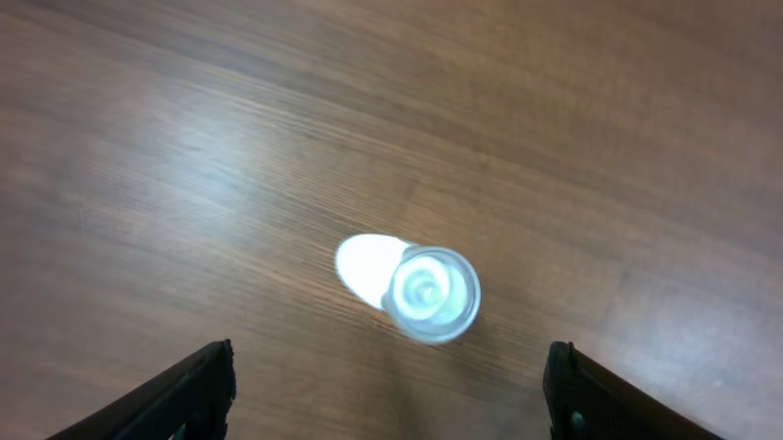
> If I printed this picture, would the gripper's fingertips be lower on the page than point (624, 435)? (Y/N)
N
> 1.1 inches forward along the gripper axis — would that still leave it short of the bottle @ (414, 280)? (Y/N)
Y
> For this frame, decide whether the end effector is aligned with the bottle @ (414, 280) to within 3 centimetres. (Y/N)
Y
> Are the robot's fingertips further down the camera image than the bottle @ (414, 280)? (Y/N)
Y
